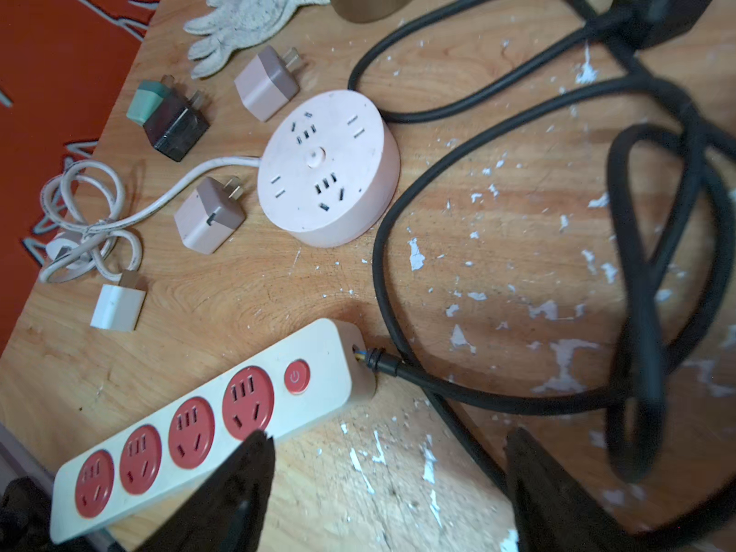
- Could you estimate how far the spot at pixel 361,158 is from the camera? Roughly is fine.
- 0.19m.
- Could you estimate how far the spot at pixel 718,159 is from the camera? Roughly is fine.
- 0.13m.
- Could you estimate how far the spot at pixel 344,398 is from the camera? Roughly is fine.
- 0.16m.
- Could you estimate how far the spot at pixel 712,218 is from the camera? Roughly is fine.
- 0.13m.
- Could you estimate how far the spot at pixel 399,403 is from the camera? Roughly is fine.
- 0.17m.
- Could you estimate how far the spot at pixel 437,301 is from the camera? Roughly is fine.
- 0.18m.
- Looking at this photo, what's the depth of the spot at pixel 528,168? Roughly is fine.
- 0.17m.
- Please estimate how far the spot at pixel 399,403 lies from the spot at pixel 437,301. Roughly is fine.
- 0.06m.
